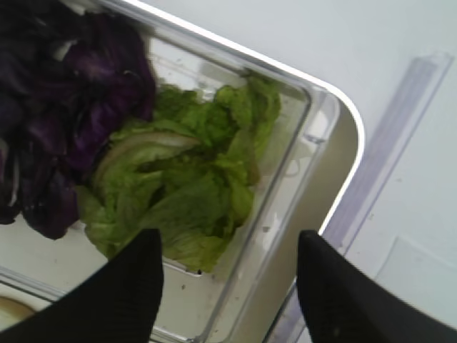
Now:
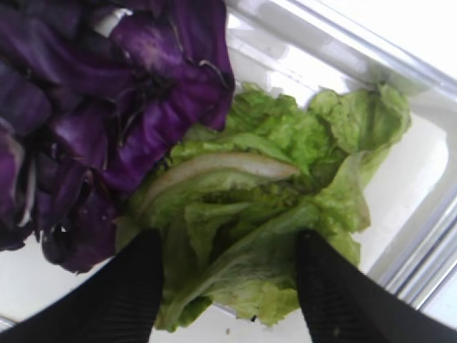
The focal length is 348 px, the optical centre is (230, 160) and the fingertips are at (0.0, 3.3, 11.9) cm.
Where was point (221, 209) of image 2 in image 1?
[149, 175]
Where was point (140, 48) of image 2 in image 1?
[84, 67]
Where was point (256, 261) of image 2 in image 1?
[176, 216]
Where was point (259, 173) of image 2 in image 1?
[169, 144]
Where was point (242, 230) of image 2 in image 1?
[168, 192]
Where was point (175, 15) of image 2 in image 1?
[105, 41]
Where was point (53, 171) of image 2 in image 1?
[31, 162]
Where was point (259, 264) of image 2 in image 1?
[179, 218]
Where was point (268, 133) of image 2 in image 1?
[181, 119]
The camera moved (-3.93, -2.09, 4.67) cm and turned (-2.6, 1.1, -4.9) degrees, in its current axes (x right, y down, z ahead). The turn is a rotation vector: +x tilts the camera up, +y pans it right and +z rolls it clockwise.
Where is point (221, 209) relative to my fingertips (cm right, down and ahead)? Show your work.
Match in image 1: (149, 175)
Lens distortion: small
Corrected for the turn = (149, 175) rotated by (2.6, -1.1, 4.9) degrees = (142, 152)
Shift in x = 142 - 221 = -79 px
Pixels from centre = 142 - 230 = -88 px
Depth = (focal length * move right - pixels from centre * move ahead) / shift = (348 * (-3.93) - (-88) * 4.67) / (-79) = (-1367.64 - (-410.96)) / (-79) = -956.68 / (-79) = 12.1 cm
Right of the camera = (x - centre x) * depth / focal length = (221 - 230) * 12.1 / 348 = -0.3 cm
Down from the camera = (y - centre y) * depth / focal length = (209 - 160) * 12.1 / 348 = 1.7 cm
From the fingertips = (right, down, depth) - fingertips = (-0.3, 1.7, 12.1) - (0.0, 3.3, 11.9) = (-0.3, -1.6, 0.2) cm
Between the fingers? maybe
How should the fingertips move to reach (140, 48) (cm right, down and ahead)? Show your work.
Match in image 1: (84, 67)
Lens distortion: small
Corrected for the turn = (84, 67) rotated by (2.6, -1.1, 4.9) degrees = (83, 36)
Shift in x = 83 - 140 = -57 px
Pixels from centre = 83 - 230 = -147 px
Depth = (focal length * move right - pixels from centre * move ahead) / shift = (348 * (-3.93) - (-147) * 4.67) / (-57) = (-1367.64 - (-686.49)) / (-57) = -681.15 / (-57) = 11.9 cm
Right of the camera = (x - centre x) * depth / focal length = (140 - 230) * 11.9 / 348 = -3.1 cm
Down from the camera = (y - centre y) * depth / focal length = (48 - 160) * 11.9 / 348 = -3.8 cm
From the fingertips = (right, down, depth) - fingertips = (-3.1, -3.8, 11.9) - (0.0, 3.3, 11.9) = (-3.1, -7.1, 0.0) cm
Between the fingers? no
